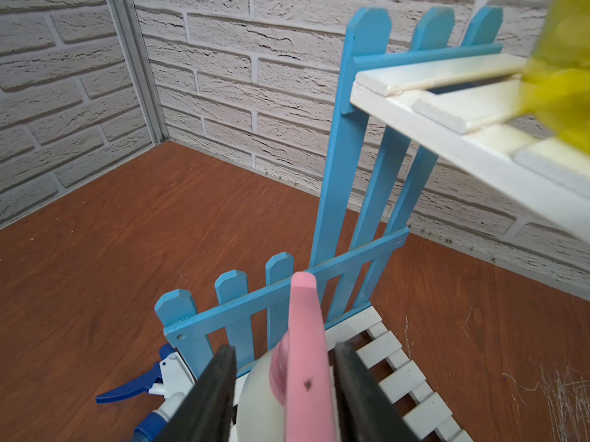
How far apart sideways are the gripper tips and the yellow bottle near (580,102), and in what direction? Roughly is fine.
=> right 3 inches
